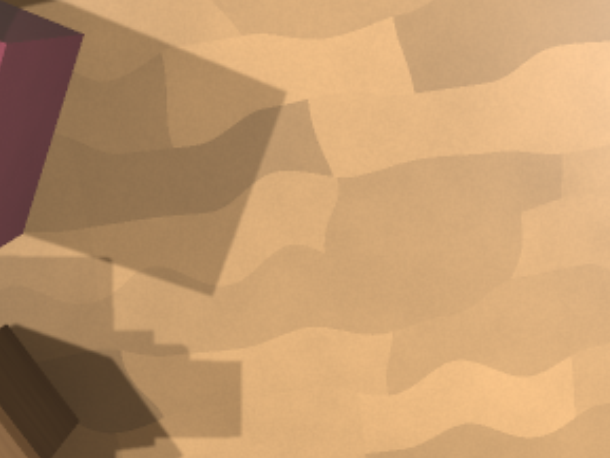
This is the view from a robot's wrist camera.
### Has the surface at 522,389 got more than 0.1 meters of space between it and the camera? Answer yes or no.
Yes.

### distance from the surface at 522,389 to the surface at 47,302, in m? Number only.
0.111

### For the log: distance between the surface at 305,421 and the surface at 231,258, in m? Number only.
0.042

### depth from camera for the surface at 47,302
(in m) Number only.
0.256

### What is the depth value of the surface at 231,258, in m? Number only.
0.250

